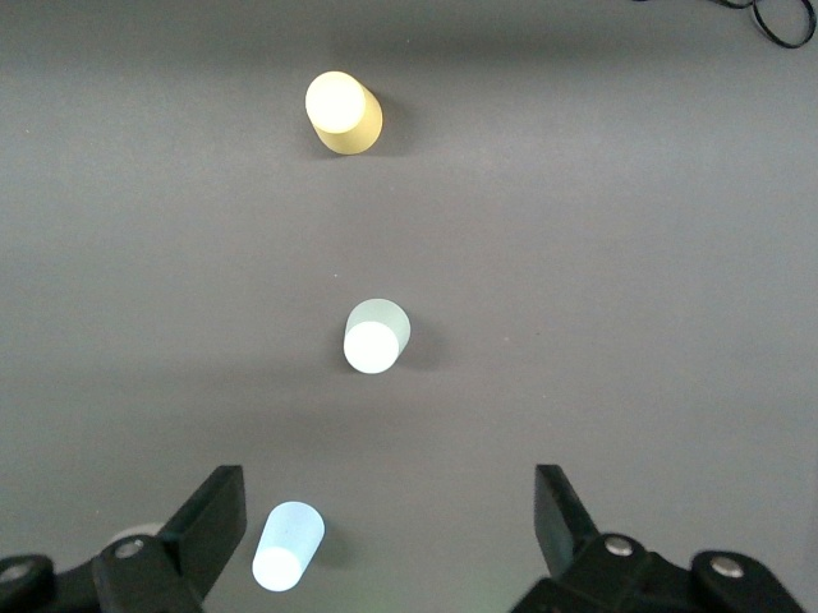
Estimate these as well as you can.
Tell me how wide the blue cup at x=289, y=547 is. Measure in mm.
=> Around 68mm, I'd say.
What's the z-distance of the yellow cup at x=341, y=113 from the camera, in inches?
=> Looks like 18.4in.
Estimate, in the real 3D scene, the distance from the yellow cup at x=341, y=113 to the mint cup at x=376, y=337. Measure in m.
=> It comes to 0.221m.
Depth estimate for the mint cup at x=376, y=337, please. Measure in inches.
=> The depth is 19.9in.
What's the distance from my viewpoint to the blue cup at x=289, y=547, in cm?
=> 56.8cm, roughly.
